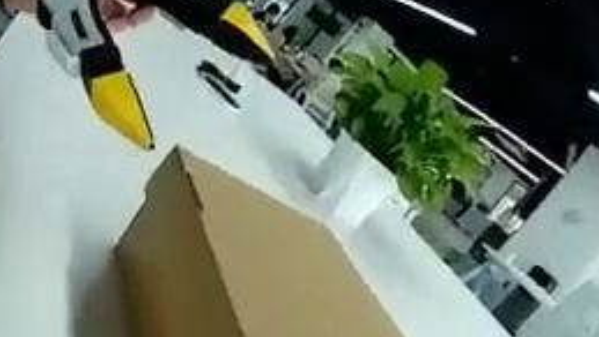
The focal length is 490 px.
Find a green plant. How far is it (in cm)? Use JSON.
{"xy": [394, 107], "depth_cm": 82.8}
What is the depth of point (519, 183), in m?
5.191
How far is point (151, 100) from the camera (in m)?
0.652
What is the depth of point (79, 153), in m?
0.388
